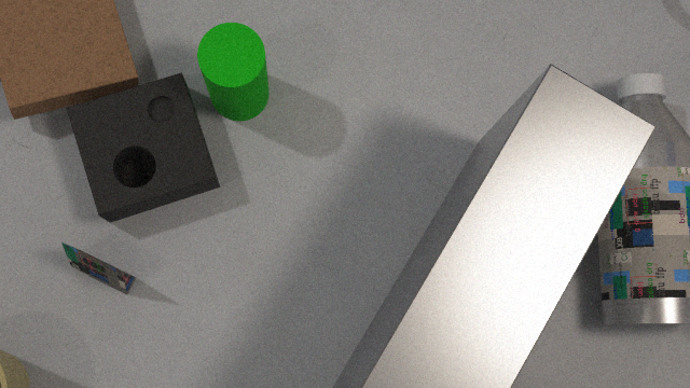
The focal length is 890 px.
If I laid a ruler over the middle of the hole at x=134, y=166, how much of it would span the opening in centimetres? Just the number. 2.7
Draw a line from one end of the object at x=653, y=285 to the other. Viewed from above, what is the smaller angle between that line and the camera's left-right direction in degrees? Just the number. 90
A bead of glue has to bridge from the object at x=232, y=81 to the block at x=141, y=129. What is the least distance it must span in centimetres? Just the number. 1.2
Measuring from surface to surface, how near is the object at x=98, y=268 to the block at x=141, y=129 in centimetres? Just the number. 2.4
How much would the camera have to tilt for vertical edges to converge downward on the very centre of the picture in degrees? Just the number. 10
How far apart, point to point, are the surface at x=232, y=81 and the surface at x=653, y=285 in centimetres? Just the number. 27.8
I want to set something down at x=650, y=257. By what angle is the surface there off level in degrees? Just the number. 23
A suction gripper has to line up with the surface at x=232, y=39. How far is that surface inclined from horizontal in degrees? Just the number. 0
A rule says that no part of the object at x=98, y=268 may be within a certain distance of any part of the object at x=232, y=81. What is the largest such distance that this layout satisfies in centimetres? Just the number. 12.1
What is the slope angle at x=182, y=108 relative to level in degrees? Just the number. 0
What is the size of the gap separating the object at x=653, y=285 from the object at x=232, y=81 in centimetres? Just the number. 21.6
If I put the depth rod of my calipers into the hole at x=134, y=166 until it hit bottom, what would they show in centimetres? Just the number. 3.2
